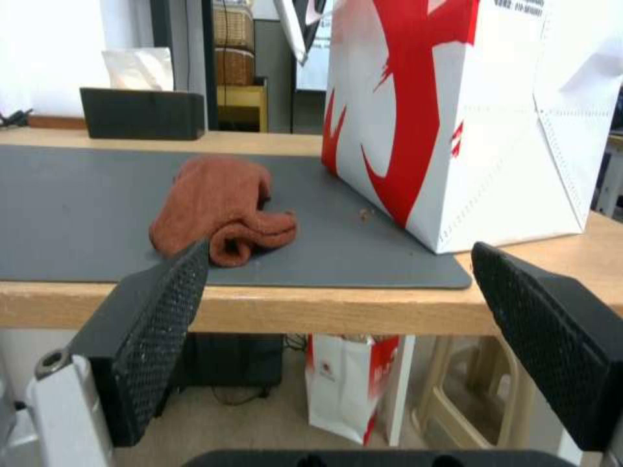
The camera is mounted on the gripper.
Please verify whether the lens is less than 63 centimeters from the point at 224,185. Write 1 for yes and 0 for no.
1
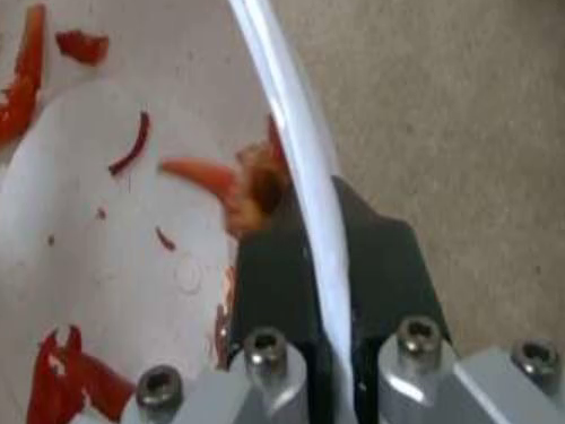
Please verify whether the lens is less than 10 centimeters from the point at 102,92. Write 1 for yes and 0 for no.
0
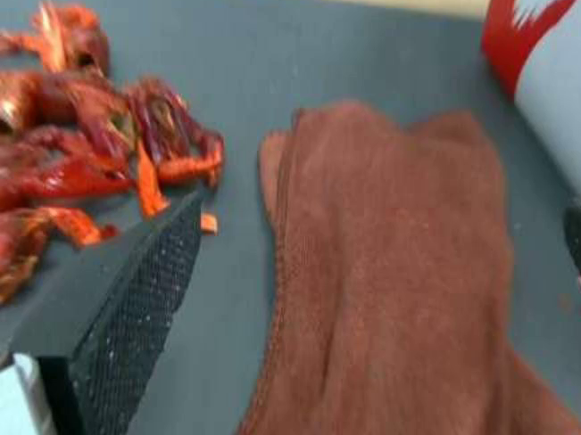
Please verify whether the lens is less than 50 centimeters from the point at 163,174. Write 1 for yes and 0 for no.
1
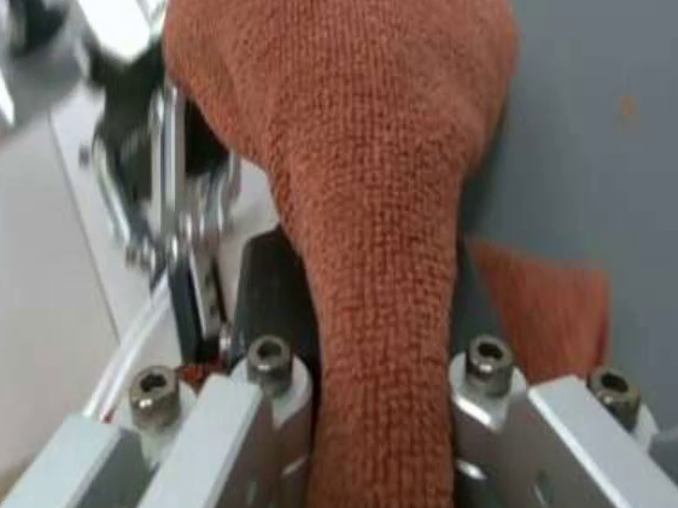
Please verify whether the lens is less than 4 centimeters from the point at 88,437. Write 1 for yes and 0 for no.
0
